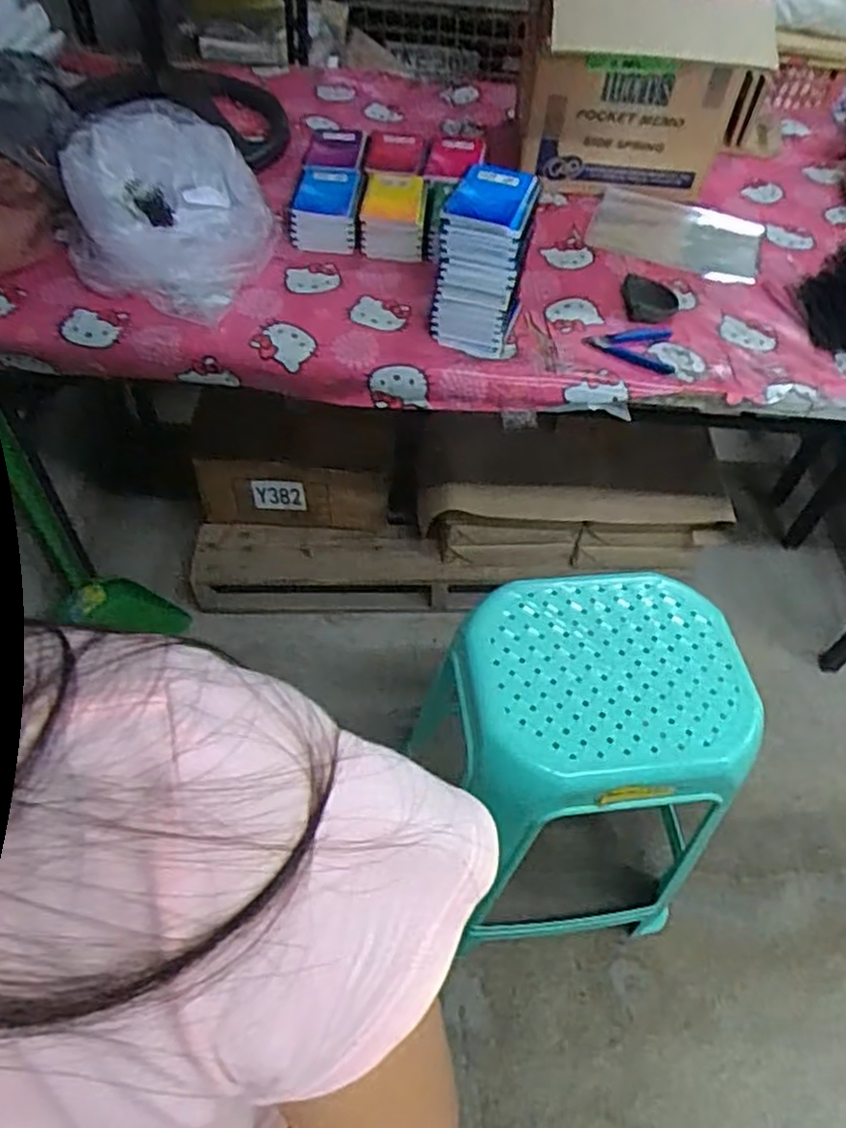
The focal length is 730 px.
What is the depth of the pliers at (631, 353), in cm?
101.5
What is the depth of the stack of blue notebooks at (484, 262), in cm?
95.0
